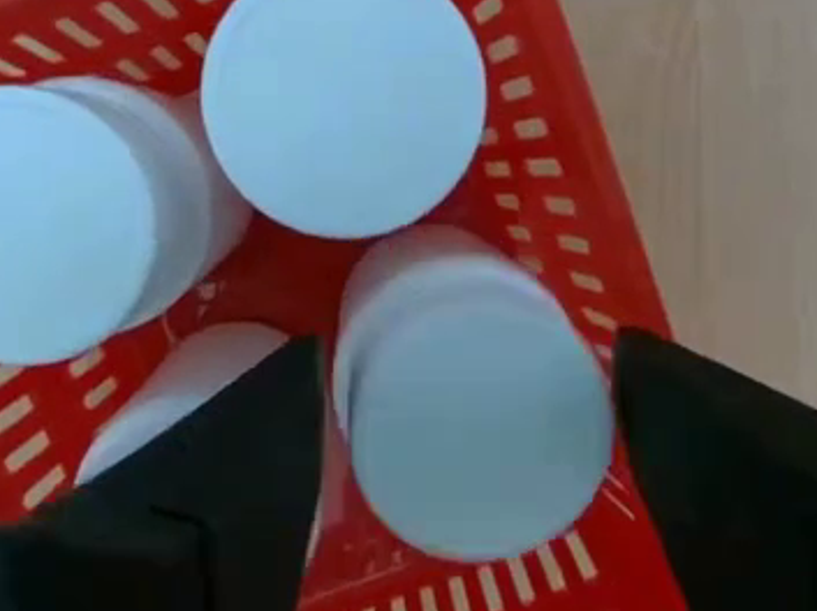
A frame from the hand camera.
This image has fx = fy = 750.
Measured from the fingertips, the white pill bottle is 1.5 cm away.
